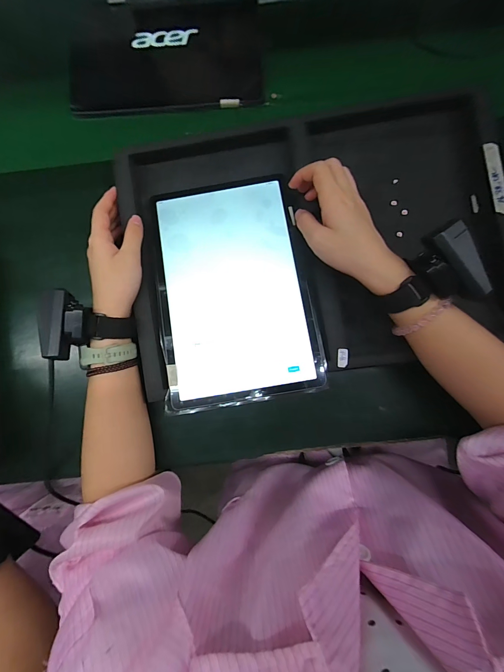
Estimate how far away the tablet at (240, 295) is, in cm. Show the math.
Opposite edges: (214, 187), (249, 401)
Actual size ≈ 24.6 cm
Apparent size = √((249 − 214)² + (401 − 187)²) = 217 px
Focal length ≈ 300 px
Depth = focal length × actual size ÷ apparent size = 300 × 24.6 ÷ 217 = 34.0 cm
